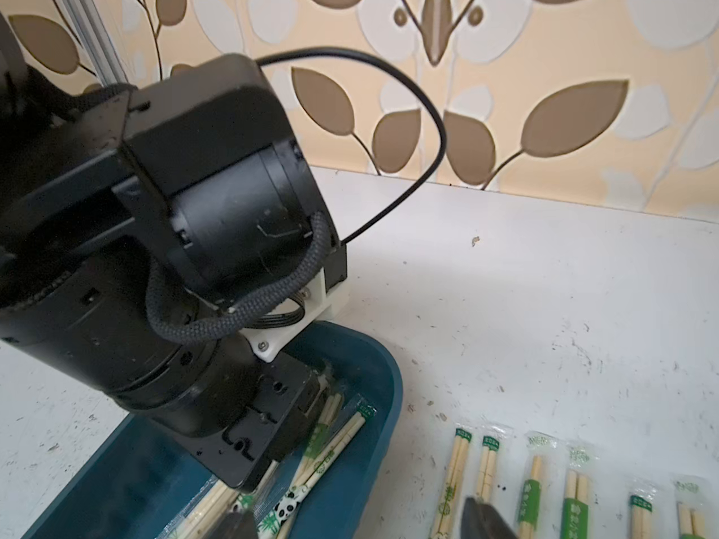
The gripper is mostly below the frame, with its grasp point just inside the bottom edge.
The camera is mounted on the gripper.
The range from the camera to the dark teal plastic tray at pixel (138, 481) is 266 mm.
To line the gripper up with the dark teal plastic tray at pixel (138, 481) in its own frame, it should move 152 mm to the left and 127 mm down.
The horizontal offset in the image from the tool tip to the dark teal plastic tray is 152 mm to the left.
